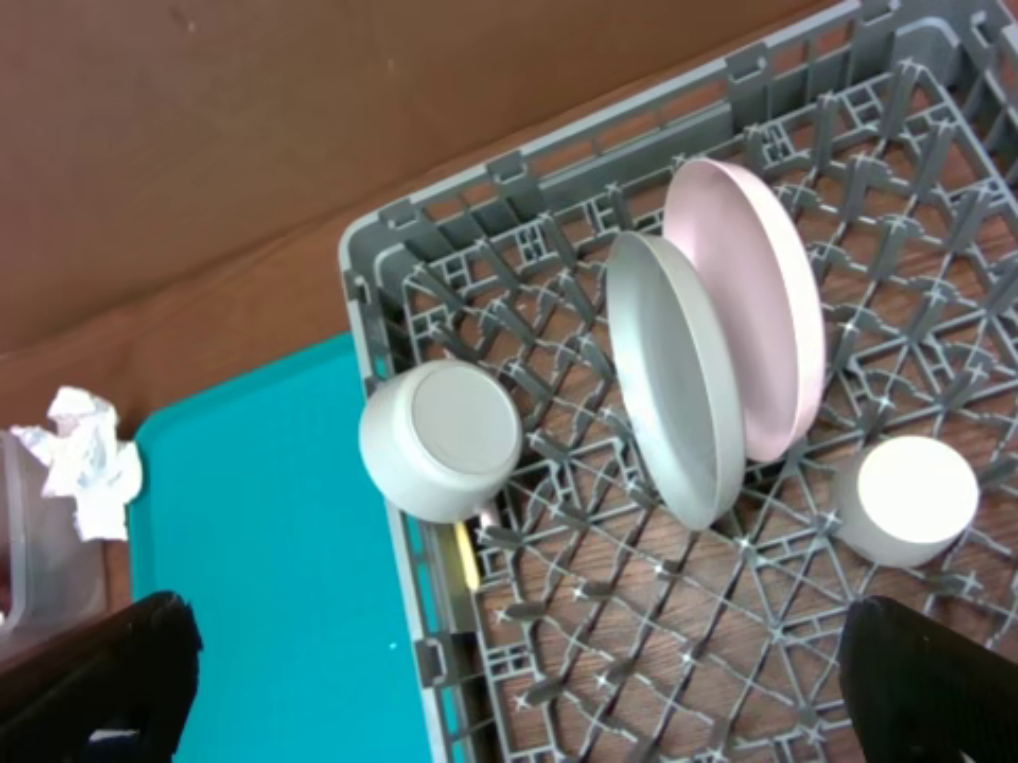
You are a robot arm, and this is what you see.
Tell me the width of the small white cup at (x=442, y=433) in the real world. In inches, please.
4.4
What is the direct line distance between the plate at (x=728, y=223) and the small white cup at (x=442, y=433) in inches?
8.9
